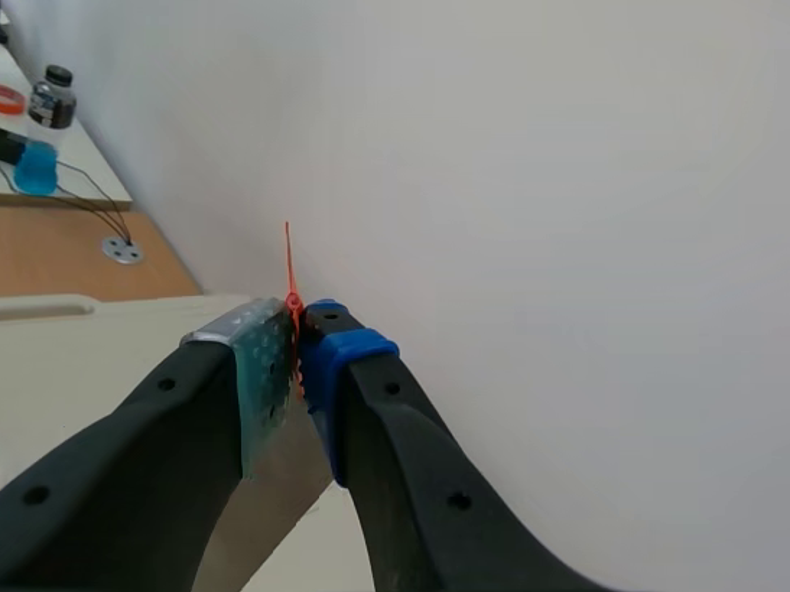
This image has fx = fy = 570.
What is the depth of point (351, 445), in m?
0.099
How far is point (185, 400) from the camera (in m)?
0.085
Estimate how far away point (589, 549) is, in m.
0.604
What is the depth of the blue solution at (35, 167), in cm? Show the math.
True size ≈ 8.9 cm
Edge pixels: (35, 142), (35, 194)
Size in the image = 194 − 142 = 52 px
Depth = focal length × true size ÷ size in the image = 570 × 8.9 ÷ 52 = 97.6 cm
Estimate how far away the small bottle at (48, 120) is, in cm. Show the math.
True size ≈ 22.4 cm
Edge pixels: (31, 192), (61, 67)
Size in the image = √((61 − 31)² + (192 − 67)²) = 129 px
Depth = focal length × true size ÷ size in the image = 570 × 22.4 ÷ 129 = 99.0 cm
